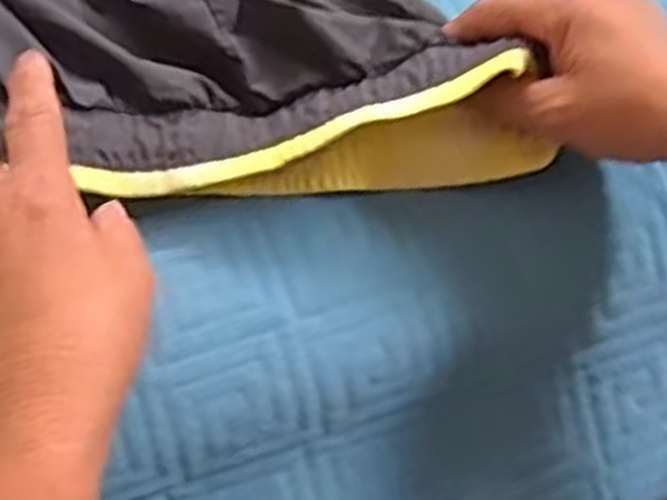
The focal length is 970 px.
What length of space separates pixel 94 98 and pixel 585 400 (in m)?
0.28

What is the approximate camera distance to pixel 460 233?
1.537ft

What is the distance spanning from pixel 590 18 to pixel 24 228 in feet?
0.82

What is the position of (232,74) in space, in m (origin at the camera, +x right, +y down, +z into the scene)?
(-0.049, -0.084, 0.462)

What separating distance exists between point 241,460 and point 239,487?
0.68 inches

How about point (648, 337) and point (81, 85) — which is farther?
point (648, 337)

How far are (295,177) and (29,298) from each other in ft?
0.55

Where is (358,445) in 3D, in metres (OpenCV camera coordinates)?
(0.011, 0.091, 0.467)

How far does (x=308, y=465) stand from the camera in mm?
470

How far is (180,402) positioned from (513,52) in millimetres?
214

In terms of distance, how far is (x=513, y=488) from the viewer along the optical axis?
49.3 cm

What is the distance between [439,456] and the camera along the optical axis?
48.0 centimetres

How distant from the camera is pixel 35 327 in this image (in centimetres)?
33.5

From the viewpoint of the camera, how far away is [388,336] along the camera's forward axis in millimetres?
457

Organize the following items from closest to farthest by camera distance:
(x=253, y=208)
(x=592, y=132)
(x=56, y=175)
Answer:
1. (x=56, y=175)
2. (x=592, y=132)
3. (x=253, y=208)

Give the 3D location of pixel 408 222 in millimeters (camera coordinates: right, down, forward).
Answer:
(36, -14, 468)

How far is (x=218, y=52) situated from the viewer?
1.509 feet

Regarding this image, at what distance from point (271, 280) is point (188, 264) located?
0.129 ft

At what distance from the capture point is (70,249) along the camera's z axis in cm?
34.9

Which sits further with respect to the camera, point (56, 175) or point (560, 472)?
point (560, 472)

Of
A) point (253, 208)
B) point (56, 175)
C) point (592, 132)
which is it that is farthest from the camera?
point (253, 208)

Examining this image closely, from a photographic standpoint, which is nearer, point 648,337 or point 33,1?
point 33,1

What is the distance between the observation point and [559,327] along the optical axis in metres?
0.48
